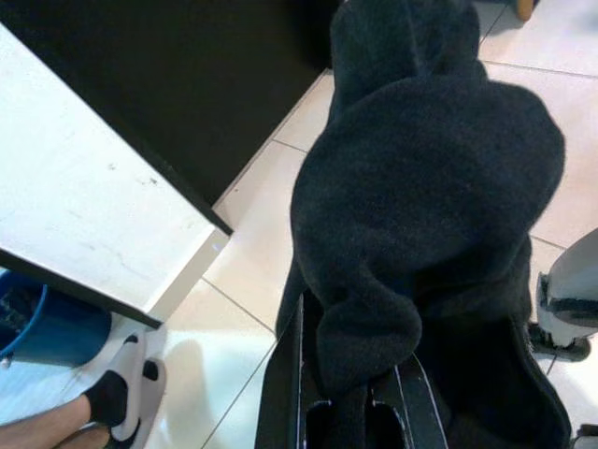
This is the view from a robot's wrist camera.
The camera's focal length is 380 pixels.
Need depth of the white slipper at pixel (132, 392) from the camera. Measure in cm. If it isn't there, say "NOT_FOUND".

93.5 cm

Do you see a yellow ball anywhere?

nope

